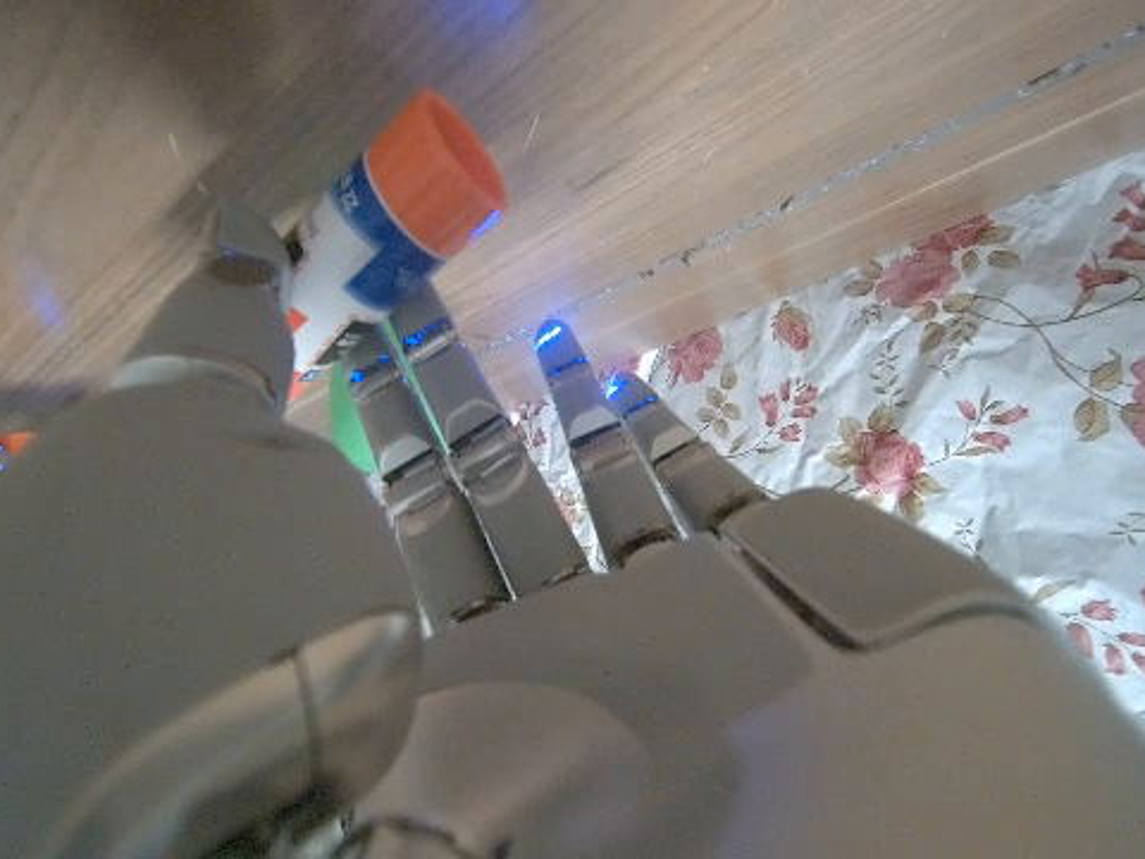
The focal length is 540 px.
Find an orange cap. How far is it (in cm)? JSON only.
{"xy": [430, 165], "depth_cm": 9.9}
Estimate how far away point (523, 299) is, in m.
0.311
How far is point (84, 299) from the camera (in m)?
0.180
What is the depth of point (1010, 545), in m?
0.440
